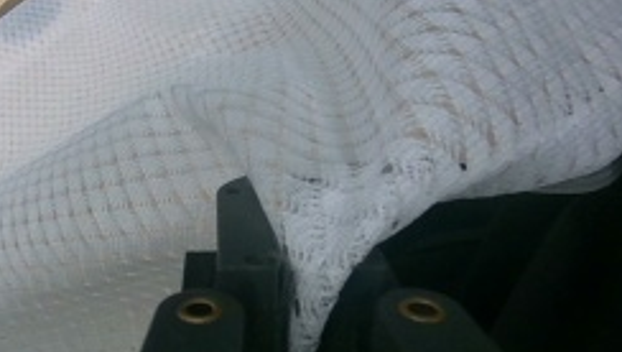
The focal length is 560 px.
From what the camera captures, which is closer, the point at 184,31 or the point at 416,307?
the point at 416,307

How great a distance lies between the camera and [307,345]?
8.2cm

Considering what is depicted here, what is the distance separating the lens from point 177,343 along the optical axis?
63 millimetres

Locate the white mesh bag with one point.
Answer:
(228, 116)

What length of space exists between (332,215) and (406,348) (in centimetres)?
3.0

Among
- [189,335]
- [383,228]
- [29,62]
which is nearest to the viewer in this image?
[189,335]

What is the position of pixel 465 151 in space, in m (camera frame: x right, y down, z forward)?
(0.024, -0.004, 0.094)

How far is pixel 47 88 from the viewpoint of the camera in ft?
1.060

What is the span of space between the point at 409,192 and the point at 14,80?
0.318 metres

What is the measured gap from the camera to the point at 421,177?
9.2 cm

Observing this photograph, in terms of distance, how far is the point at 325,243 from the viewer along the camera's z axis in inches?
3.45

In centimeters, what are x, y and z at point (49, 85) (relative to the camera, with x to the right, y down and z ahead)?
(-16.1, -5.6, 32.4)

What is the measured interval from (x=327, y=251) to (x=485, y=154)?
31 mm

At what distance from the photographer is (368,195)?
0.297 ft

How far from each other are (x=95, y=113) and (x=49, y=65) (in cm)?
5.7

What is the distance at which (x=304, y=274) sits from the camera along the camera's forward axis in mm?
85

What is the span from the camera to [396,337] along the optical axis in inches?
2.58
